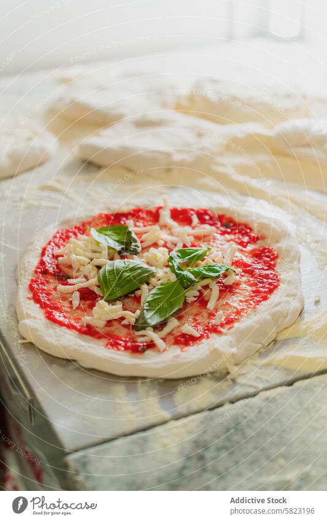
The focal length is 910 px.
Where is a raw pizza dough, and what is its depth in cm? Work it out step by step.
Position in the image: (173, 357)
Edge pixels: (23, 335), (300, 301)
Apparent size = sqrt((300 - 23)^2 + (335 - 301)^2) = 279 px
Actual size ≈ 28.7 cm
Depth = focal length * actual size / apparent size = 910 * 28.7 / 279 = 93.6 cm
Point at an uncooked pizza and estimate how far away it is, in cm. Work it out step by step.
Position in the image: (159, 289)
Edge pixels: (19, 299), (299, 280)
Apparent size = sqrt((299 - 19)^2 + (299 - 280)^2) = 281 px
Actual size ≈ 30.1 cm
Depth = focal length * actual size / apparent size = 910 * 30.1 / 281 = 97.5 cm
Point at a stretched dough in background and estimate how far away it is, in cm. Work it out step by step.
Position in the image: (154, 142)
Edge pixels: (78, 147), (223, 140)
Apparent size = sqrt((223 - 78)^2 + (147 - 140)^2) = 145 px
Actual size ≈ 20.6 cm
Depth = focal length * actual size / apparent size = 910 * 20.6 / 145 = 129.3 cm
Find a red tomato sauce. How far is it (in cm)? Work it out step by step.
Position in the image: (189, 313)
Edge pixels: (31, 291), (274, 270)
Apparent size = sqrt((274 - 31)^2 + (291 - 270)^2) = 244 px
Actual size ≈ 26.7 cm
Depth = focal length * actual size / apparent size = 910 * 26.7 / 244 = 99.6 cm
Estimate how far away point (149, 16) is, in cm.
171.5
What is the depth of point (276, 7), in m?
1.700
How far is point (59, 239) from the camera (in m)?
1.086
